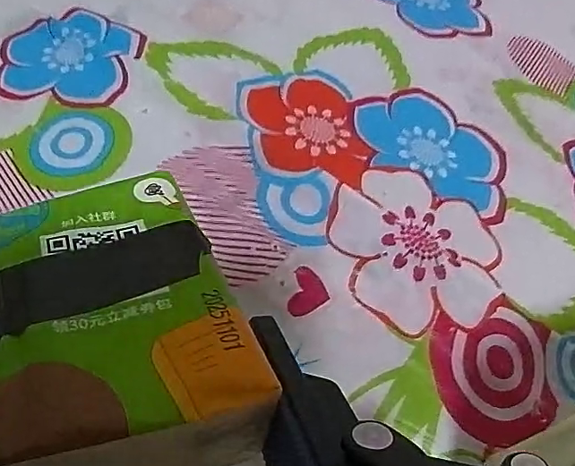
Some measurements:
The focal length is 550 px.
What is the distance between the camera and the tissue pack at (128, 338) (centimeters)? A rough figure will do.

9 cm

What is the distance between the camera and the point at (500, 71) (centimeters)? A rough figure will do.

28 cm

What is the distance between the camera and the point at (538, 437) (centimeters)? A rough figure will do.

12 cm

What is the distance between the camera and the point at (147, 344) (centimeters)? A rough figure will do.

9 cm

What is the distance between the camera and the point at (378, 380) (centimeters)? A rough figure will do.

17 cm

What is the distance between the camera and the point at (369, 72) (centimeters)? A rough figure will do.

26 cm

